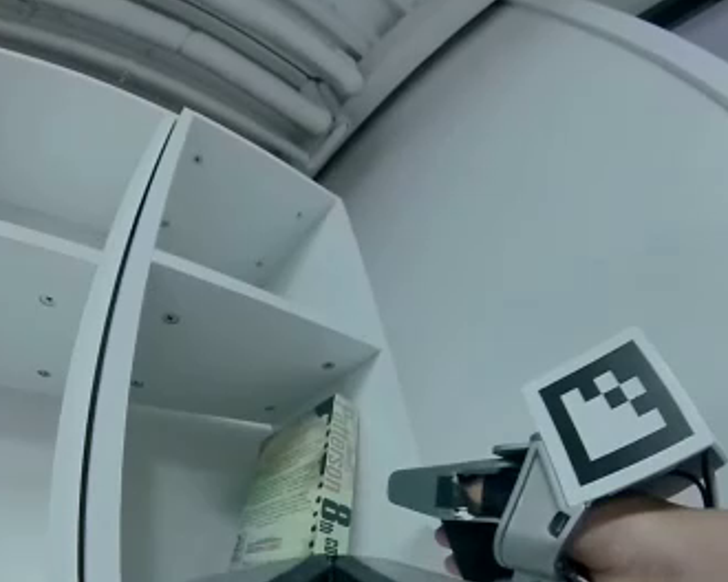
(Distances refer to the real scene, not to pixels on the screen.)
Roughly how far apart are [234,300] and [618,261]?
25.38 inches

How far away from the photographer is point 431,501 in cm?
16.3

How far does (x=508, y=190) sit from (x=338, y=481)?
29.46 inches

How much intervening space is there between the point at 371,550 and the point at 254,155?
1.792ft

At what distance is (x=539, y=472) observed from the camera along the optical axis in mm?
126

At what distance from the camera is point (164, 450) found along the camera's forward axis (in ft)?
1.114

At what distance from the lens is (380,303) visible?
0.913 m

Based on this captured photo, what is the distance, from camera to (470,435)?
0.601 metres

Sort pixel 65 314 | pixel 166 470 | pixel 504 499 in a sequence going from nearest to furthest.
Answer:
1. pixel 504 499
2. pixel 65 314
3. pixel 166 470

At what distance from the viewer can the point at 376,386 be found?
0.363m

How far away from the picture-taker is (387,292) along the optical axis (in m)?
0.912

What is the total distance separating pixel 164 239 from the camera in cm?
53.0

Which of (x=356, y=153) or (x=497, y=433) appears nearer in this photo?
(x=497, y=433)

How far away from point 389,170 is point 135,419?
1020 millimetres

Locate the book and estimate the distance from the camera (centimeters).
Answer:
(298, 486), 29.7 centimeters

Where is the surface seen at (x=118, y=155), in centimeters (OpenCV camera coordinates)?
(-34.3, -22.0, 42.2)

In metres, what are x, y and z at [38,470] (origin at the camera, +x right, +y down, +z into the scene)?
(-0.344, 0.163, 0.218)

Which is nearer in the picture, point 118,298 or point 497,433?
point 118,298
